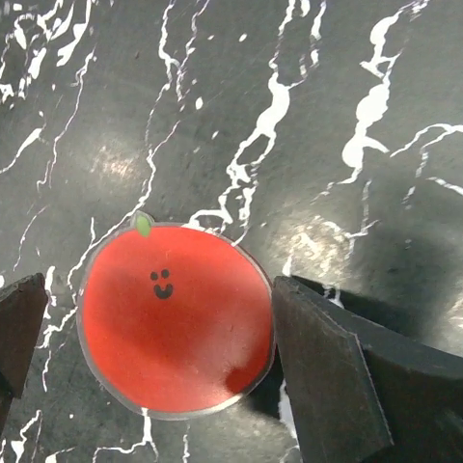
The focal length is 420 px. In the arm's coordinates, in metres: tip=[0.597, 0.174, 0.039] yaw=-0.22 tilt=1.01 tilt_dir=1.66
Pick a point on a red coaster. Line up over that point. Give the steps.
Red coaster: at (175, 317)
Where the gripper would land: (173, 283)
Gap right in the image ~ 0.001 m
Gap up in the image ~ -0.013 m
Image right, in the arm's axes = (cos(yaw), sin(yaw)) = (cos(-0.22), sin(-0.22)) = (0.976, -0.218)
Image up, in the arm's axes = (-sin(yaw), cos(yaw)) = (0.218, 0.976)
Move = gap right * image right + gap up * image up = 0.001 * (0.976, -0.218) + (-0.013) * (0.218, 0.976) = (-0.002, -0.013) m
New position = tip + move = (0.597, 0.174) + (-0.002, -0.013) = (0.595, 0.161) m
Distance to move = sqrt((-0.002)**2 + (-0.013)**2) = 0.013 m
Lined up to begin with (within 0.02 m)? 0.013 < 0.02, so yes
